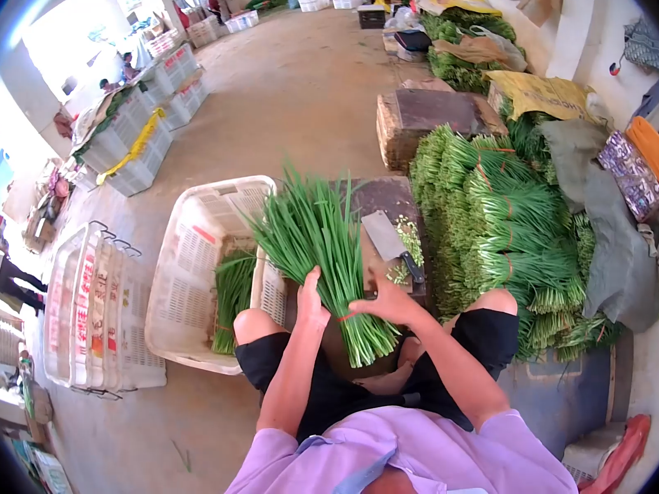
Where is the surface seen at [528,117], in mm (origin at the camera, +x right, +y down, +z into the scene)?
(929, -615, 792)

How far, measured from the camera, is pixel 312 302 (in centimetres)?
50.8

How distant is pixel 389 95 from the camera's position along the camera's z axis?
1.08 meters

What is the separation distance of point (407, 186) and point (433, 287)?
1.348 ft

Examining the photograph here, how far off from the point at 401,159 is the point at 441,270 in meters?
0.59

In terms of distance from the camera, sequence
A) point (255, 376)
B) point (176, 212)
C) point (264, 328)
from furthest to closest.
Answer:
point (176, 212)
point (264, 328)
point (255, 376)

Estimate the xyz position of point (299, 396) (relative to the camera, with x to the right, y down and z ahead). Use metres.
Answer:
(-0.061, 0.293, 0.432)

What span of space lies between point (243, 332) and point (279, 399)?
0.18 meters

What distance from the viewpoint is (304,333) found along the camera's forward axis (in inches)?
19.07

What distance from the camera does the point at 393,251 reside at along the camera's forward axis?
2.408 ft

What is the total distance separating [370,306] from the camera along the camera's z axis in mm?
477

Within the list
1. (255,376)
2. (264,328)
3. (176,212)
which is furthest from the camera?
(176,212)

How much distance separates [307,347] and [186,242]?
776mm

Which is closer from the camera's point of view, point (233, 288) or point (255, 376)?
point (255, 376)

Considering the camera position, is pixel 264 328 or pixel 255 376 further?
pixel 264 328

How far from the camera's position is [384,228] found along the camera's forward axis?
784 mm

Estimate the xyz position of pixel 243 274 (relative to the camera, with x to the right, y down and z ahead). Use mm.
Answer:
(-358, 116, 1010)

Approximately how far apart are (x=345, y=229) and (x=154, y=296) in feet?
2.44

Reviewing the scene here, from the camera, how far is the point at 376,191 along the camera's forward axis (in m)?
0.87

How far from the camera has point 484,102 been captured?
102.5 cm

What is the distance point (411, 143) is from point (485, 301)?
2.744 ft

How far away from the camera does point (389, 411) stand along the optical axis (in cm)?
39.1
